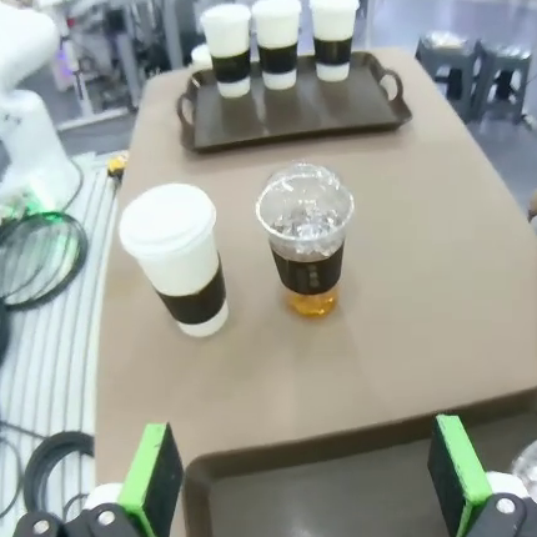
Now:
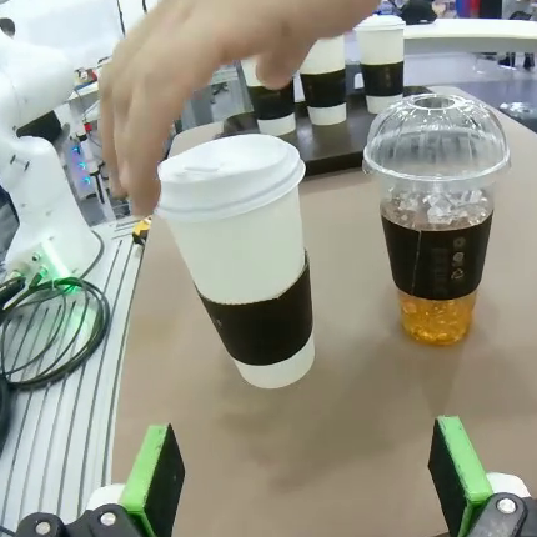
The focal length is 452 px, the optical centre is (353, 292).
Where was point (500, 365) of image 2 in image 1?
[347, 337]
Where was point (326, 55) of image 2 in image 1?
[280, 33]
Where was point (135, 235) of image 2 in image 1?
[110, 171]
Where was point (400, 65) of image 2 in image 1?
[348, 41]
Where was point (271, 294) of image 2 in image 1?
[195, 290]
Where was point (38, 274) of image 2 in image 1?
[27, 207]
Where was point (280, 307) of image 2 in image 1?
[201, 295]
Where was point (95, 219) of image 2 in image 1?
[73, 113]
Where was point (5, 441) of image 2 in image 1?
[6, 354]
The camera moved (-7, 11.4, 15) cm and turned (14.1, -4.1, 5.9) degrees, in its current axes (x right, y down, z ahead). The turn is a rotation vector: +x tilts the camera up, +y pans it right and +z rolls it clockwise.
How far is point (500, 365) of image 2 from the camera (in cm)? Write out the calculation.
Same point in image 1: (347, 337)
Lens distortion: too large to triangulate
Depth ~ 32.2 cm
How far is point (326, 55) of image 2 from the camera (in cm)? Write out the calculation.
Same point in image 1: (280, 33)
Lens distortion: too large to triangulate
Depth ~ 64.5 cm
